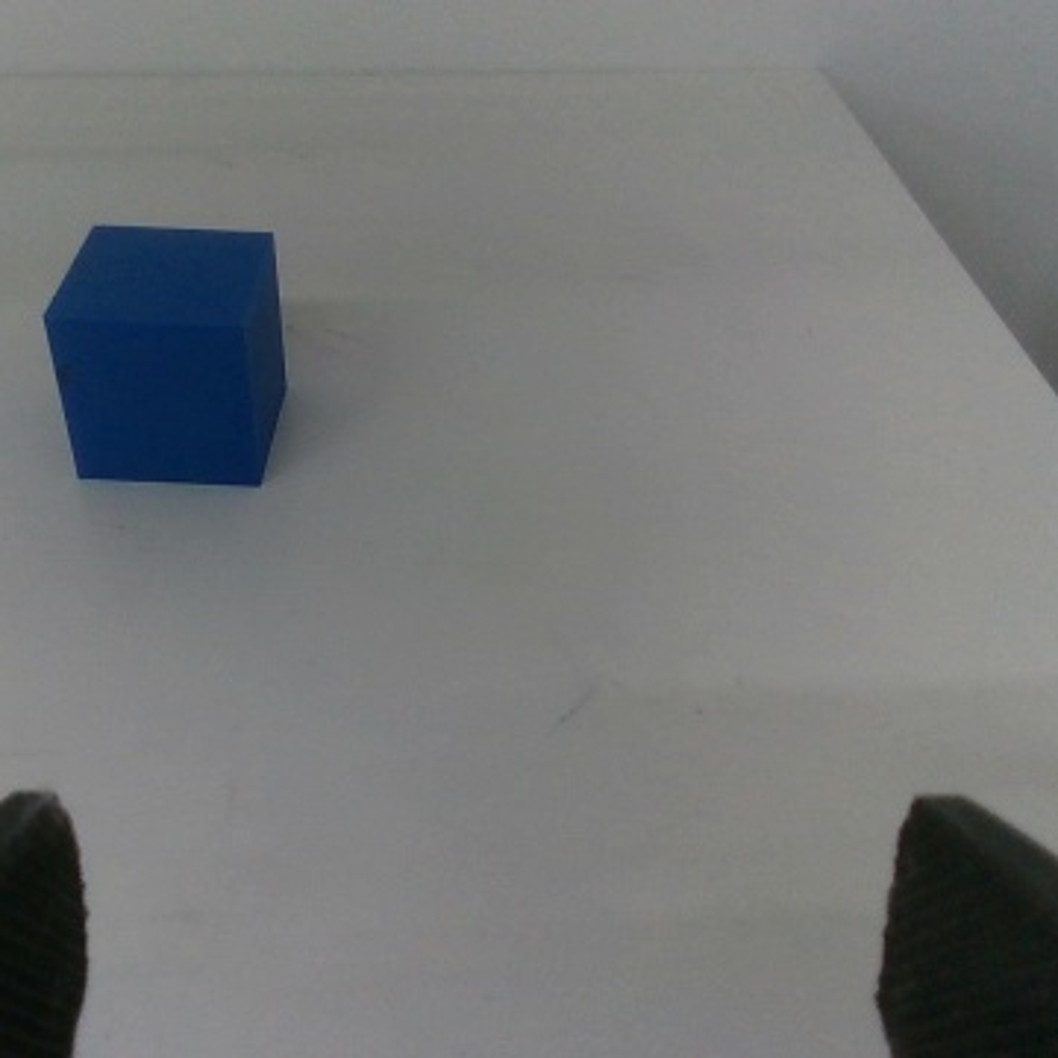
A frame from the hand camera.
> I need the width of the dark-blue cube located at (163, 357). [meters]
The width across the dark-blue cube located at (163, 357) works out to 0.067 meters.
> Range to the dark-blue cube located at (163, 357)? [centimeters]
From the lens, the dark-blue cube located at (163, 357) is about 34.1 centimeters away.
